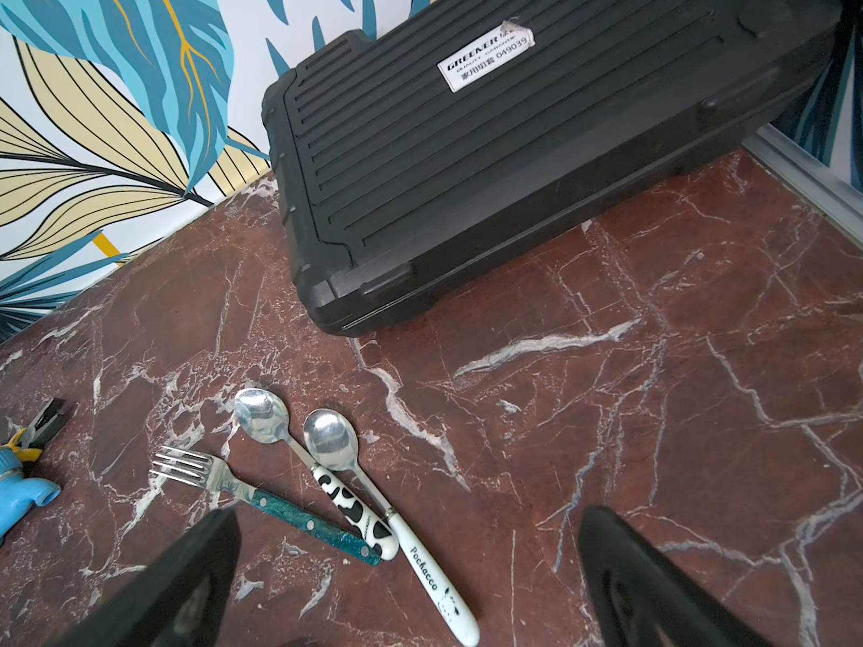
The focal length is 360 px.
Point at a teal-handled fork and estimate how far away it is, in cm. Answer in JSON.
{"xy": [196, 468], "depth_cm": 32.8}
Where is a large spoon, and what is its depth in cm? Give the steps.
Location: (261, 412)
Opposite edges: (241, 390), (384, 559)
Size in pixels = sqrt((384 - 241)^2 + (559 - 390)^2) = 221 px
True size ≈ 17.7 cm
Depth = focal length * true size / size in pixels = 360 * 17.7 / 221 = 28.8 cm
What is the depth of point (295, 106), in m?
0.342
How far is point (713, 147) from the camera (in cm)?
24.4
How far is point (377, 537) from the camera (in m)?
0.238
